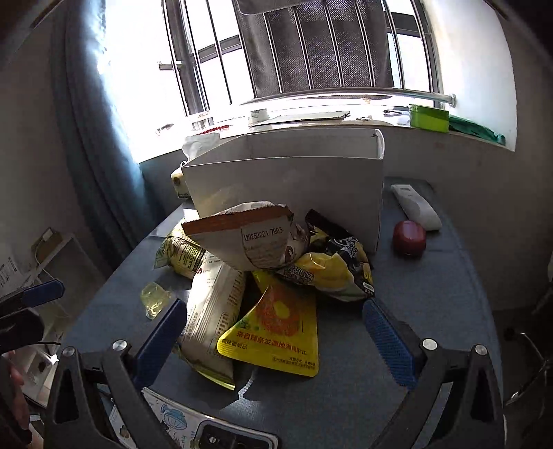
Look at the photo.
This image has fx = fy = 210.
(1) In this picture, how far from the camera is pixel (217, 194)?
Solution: 0.301 meters.
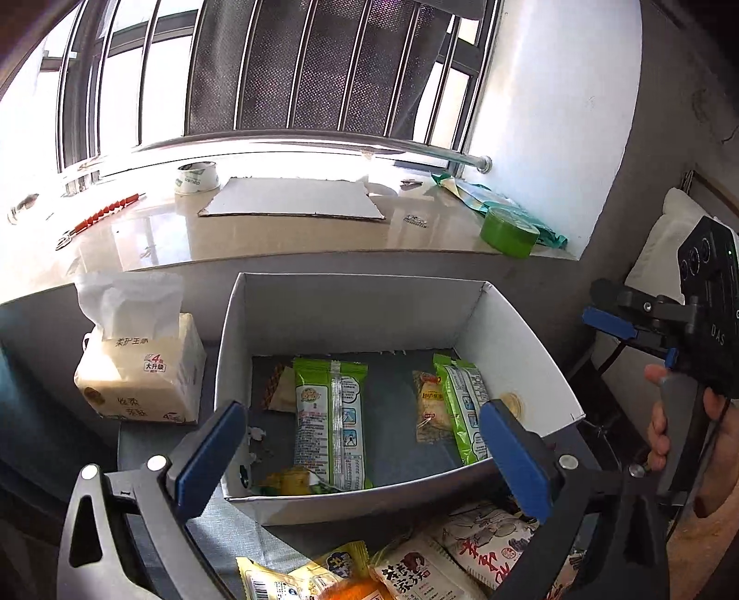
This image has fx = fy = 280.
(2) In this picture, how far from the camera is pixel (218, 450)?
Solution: 0.080 meters.
